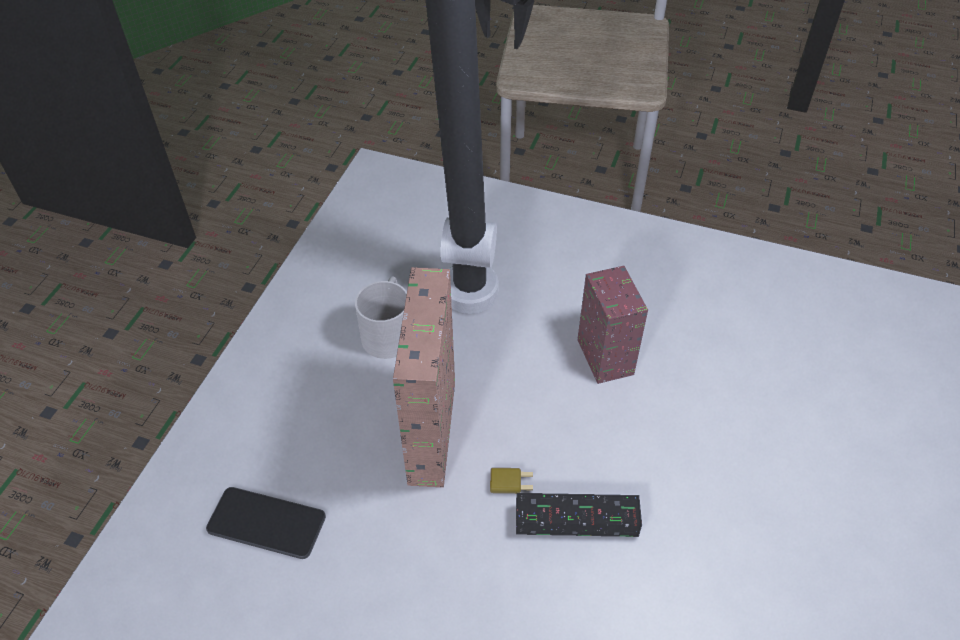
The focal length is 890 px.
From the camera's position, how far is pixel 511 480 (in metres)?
1.295

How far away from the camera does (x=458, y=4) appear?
1000mm

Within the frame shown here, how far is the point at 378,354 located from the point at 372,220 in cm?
32.6

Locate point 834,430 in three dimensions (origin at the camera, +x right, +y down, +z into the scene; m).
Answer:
(0.545, 0.170, 1.366)

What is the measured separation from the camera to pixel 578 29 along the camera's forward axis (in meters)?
2.458

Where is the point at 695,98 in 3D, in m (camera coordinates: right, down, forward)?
(0.729, -0.749, 3.008)

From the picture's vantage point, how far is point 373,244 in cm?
162.7

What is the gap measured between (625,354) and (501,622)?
44.8 cm

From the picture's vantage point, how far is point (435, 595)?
1202mm

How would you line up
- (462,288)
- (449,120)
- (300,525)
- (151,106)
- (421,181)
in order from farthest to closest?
1. (151,106)
2. (421,181)
3. (462,288)
4. (300,525)
5. (449,120)

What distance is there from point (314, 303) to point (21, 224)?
1.558 meters

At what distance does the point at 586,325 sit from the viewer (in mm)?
1411

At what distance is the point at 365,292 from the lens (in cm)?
143.8

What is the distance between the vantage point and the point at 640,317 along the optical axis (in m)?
1.318

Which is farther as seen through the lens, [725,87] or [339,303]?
[725,87]

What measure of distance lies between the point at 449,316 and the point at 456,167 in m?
0.209

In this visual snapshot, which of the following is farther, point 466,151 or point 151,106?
point 151,106
